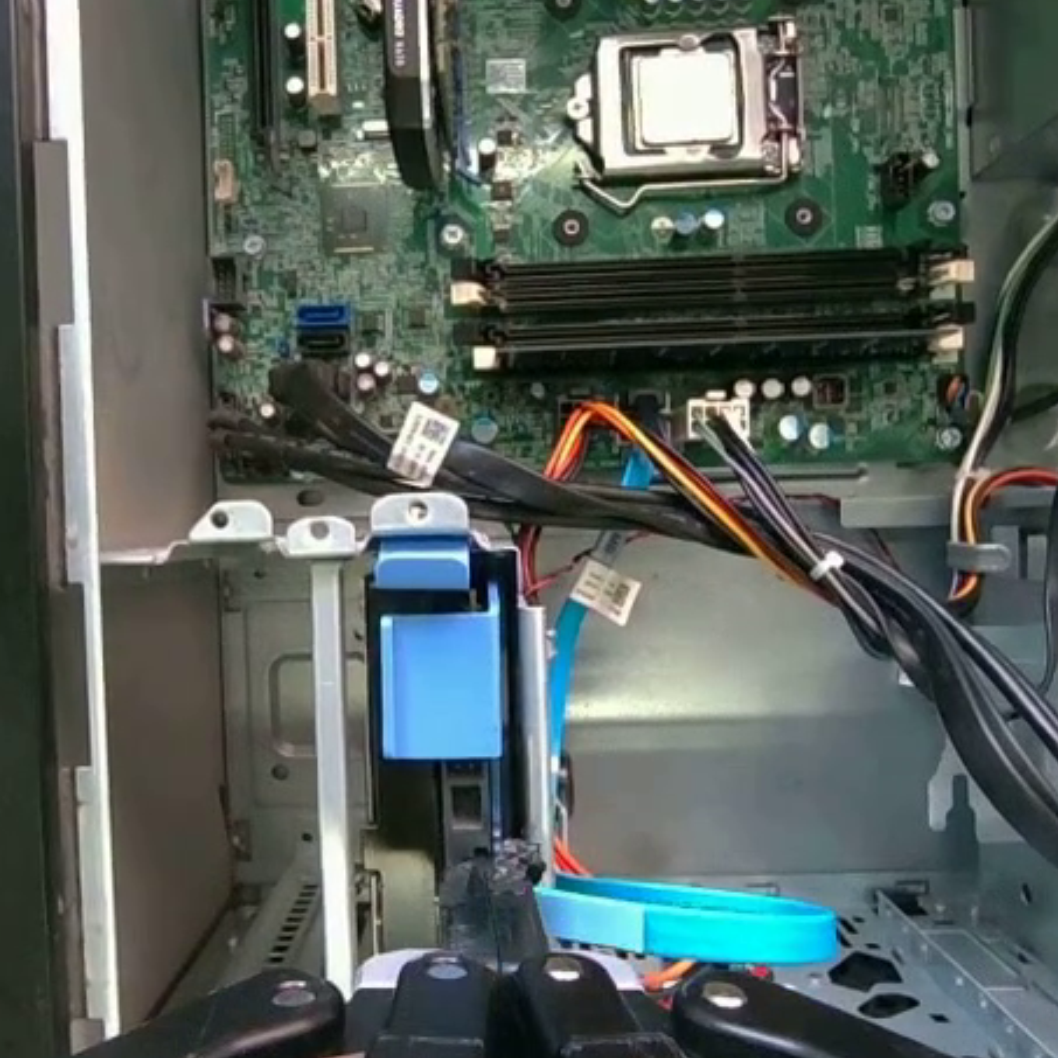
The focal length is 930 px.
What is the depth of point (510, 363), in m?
0.292
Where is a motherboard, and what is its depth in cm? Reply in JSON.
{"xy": [510, 195], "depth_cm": 30.2}
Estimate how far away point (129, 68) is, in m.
0.238
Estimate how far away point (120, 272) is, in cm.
22.5
